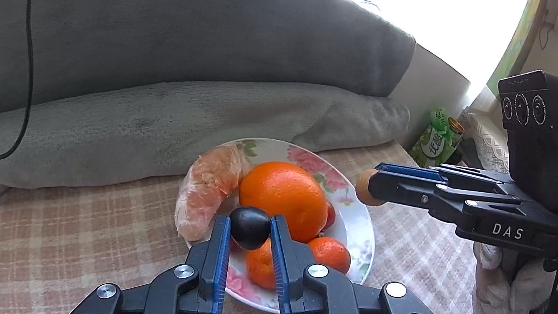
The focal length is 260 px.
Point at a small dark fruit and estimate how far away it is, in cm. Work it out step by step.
Location: (250, 232)
Endpoints: (250, 206), (250, 250)
Apparent size = 250 - 206 = 44 px
Actual size ≈ 2.2 cm
Depth = focal length × actual size / apparent size = 260 × 2.2 / 44 = 13.0 cm
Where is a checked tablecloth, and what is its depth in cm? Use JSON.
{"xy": [47, 254], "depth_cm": 14.6}
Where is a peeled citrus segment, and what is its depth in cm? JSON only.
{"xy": [210, 192], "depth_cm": 18.2}
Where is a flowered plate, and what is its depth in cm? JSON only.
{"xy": [356, 213], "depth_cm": 24.1}
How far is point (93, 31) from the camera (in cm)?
16.1
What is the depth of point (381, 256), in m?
0.24
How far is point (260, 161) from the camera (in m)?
0.27
